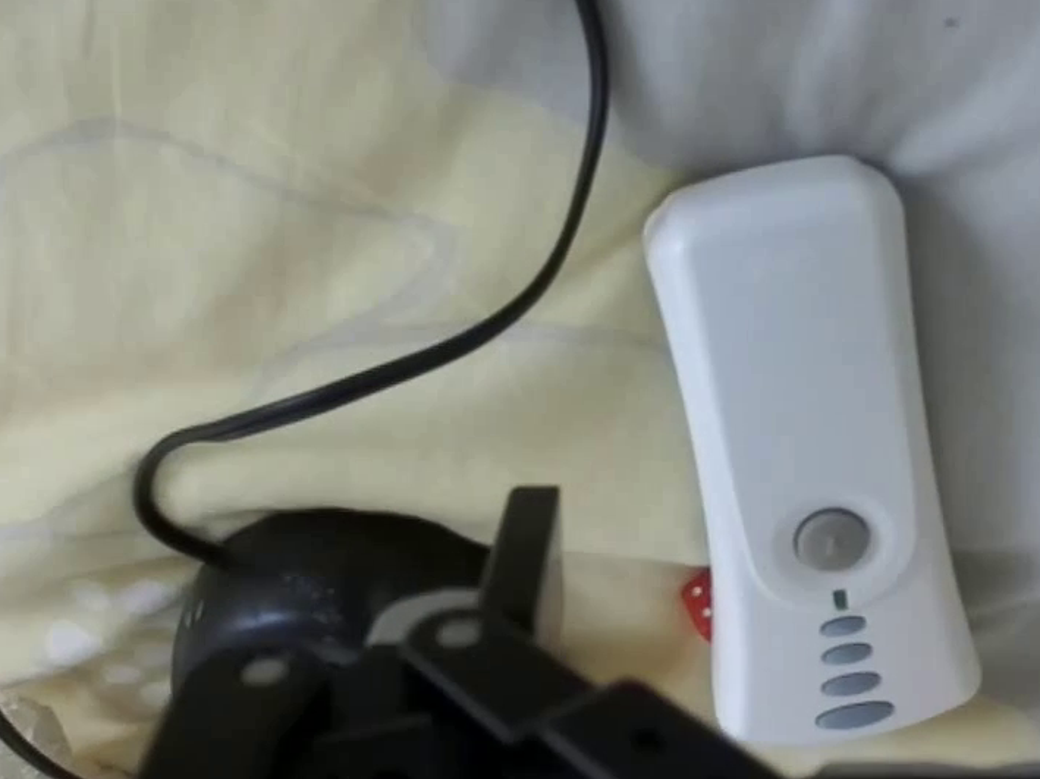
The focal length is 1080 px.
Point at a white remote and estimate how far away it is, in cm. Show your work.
Location: (842, 655)
Opposite edges: (697, 470), (925, 432)
Size in the image = sqrt((925 - 697)**2 + (470 - 432)**2) = 231 px
Real size ~ 4.4 cm
Distance = focal length * real size / size in the image = 1080 * 4.4 / 231 = 20.6 cm
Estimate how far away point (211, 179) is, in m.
0.214
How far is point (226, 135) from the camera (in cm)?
20.9
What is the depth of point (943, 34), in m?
0.184
